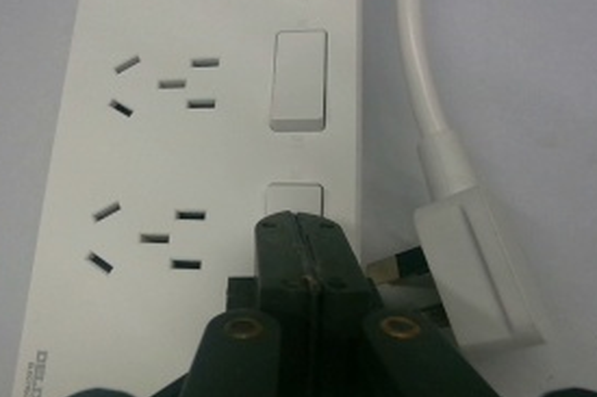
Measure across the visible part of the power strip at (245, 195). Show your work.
True span ≈ 8.4 cm
Opposite edges: (46, 195), (357, 195)
Span in pixels = 357 - 46 = 311 px
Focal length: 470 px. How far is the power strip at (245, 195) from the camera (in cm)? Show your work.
Distance from the camera = focal length * true span / span in pixels = 470 * 8.4 / 311 = 12.7 cm
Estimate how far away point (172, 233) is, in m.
0.121
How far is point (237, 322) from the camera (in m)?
0.071
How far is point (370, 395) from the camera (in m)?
0.069
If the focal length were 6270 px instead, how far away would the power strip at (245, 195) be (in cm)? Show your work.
Distance from the camera = focal length * true span / span in pixels = 6270 * 8.4 / 311 = 169.4 cm
